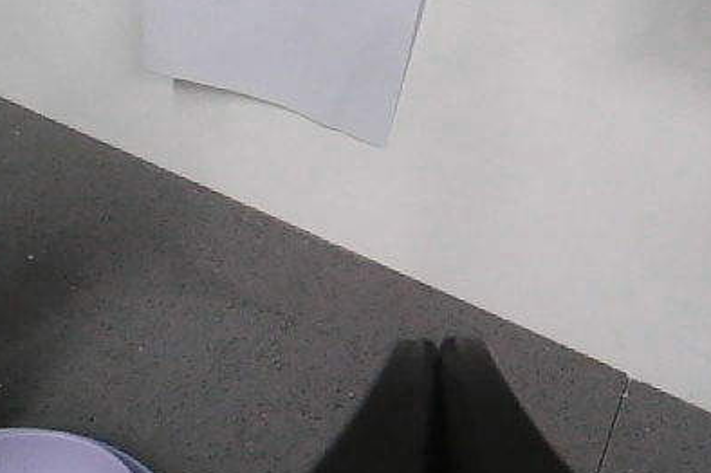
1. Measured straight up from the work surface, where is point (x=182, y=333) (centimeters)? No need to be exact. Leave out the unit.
0
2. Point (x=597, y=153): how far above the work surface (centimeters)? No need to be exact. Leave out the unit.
17
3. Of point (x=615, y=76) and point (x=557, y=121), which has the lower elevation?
point (x=557, y=121)
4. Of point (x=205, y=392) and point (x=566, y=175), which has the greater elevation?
point (x=566, y=175)
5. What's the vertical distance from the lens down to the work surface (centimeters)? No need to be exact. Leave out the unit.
49
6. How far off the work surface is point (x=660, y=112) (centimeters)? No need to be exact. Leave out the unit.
21
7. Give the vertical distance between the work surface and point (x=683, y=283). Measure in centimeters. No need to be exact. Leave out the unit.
9
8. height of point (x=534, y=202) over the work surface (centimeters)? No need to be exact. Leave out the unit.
11
